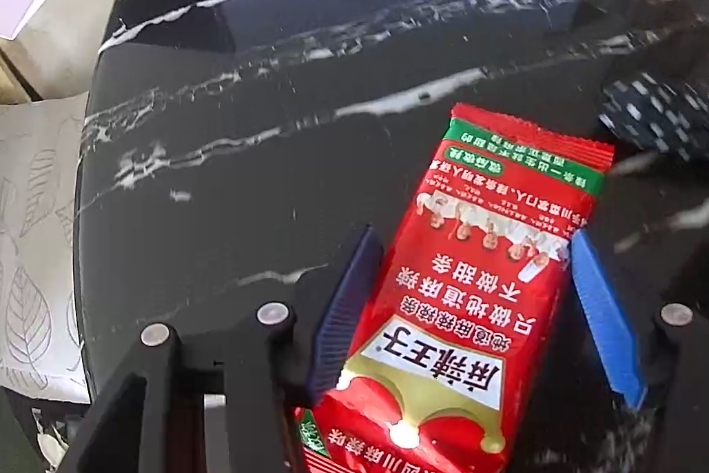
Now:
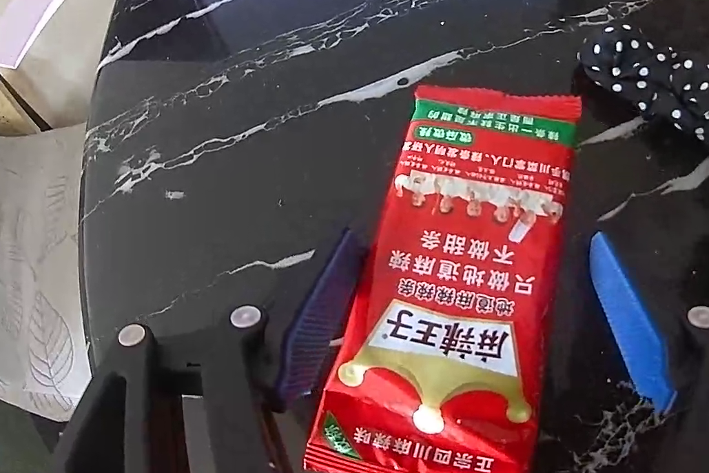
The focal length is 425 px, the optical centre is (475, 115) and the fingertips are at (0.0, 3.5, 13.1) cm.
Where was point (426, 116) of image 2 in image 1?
[459, 137]
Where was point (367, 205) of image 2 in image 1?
[385, 218]
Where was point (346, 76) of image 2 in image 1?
[366, 85]
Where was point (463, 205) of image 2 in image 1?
[480, 236]
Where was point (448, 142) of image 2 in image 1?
[476, 169]
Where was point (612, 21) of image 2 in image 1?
[633, 50]
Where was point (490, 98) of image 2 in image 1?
[524, 130]
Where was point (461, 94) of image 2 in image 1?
[496, 121]
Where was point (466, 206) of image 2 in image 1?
[483, 237]
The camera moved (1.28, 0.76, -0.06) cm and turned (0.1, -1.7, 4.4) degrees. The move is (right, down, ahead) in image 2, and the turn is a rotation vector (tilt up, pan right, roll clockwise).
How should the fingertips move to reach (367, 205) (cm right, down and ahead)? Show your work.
In image 1: (385, 218)
Lens distortion: small
With the camera's turn undone = (385, 218) rotated by (-0.1, 1.7, -4.4) degrees = (406, 224)
Parallax in x = 406 − 367 = 39 px
Pixels from centre = 406 − 475 = -69 px
Depth = (focal length × move right − pixels from centre × move ahead) ÷ parallax = (425 × 1.28 − (-69) × (-0.06)) ÷ 39 = (544 − 4.14) ÷ 39 = 539.86 ÷ 39 = 13.8 cm
Right of the camera ≈ -3.7 cm
Down from the camera ≈ 3.0 cm
From the fingertips = (right, down, depth) − fingertips = (-3.7, 3.0, 13.8) − (0.0, 3.5, 13.1) = (-3.7, -0.5, 0.7) cm
Would the fingertips close on that exact spot? maybe
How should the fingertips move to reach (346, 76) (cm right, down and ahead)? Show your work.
In image 1: (366, 85)
Lens distortion: small
With the camera's turn undone = (366, 85) rotated by (-0.1, 1.7, -4.4) degrees = (377, 94)
Parallax in x = 377 − 346 = 31 px
Pixels from centre = 377 − 475 = -98 px
Depth = (focal length × move right − pixels from centre × move ahead) ÷ parallax = (425 × 1.28 − (-98) × (-0.06)) ÷ 31 = (544 − 5.88) ÷ 31 = 538.12 ÷ 31 = 17.4 cm
Right of the camera ≈ -5.5 cm
Down from the camera ≈ -1.7 cm
From the fingertips = (right, down, depth) − fingertips = (-5.5, -1.7, 17.4) − (0.0, 3.5, 13.1) = (-5.5, -5.2, 4.3) cm
Would the fingertips close on that exact spot? no
